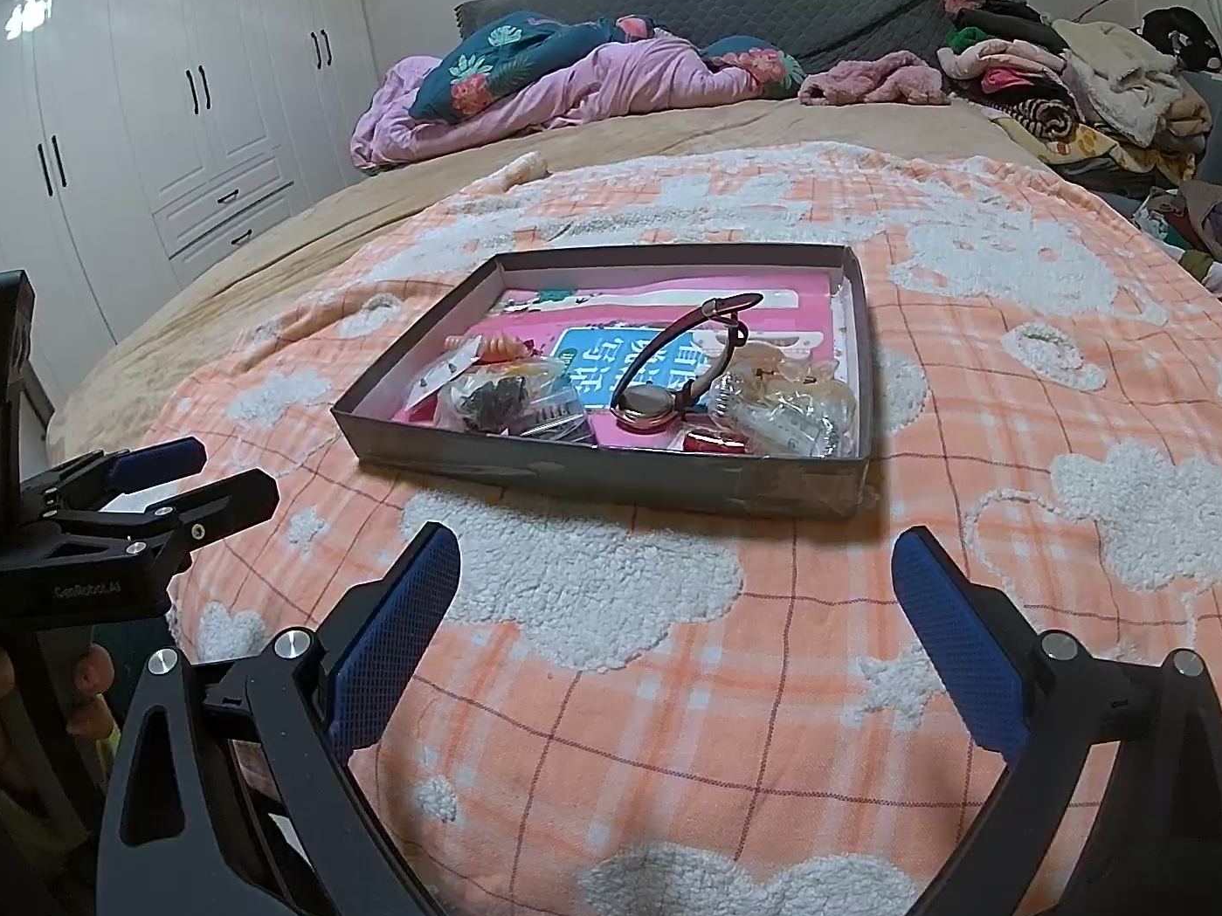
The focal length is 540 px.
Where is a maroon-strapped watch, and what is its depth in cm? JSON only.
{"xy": [644, 409], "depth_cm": 29.1}
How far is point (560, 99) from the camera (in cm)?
144.2
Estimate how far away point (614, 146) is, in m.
1.061
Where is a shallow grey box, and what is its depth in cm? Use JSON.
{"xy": [673, 480], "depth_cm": 23.3}
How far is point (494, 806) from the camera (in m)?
0.145
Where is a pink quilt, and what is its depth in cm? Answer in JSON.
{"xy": [653, 725], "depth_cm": 16.7}
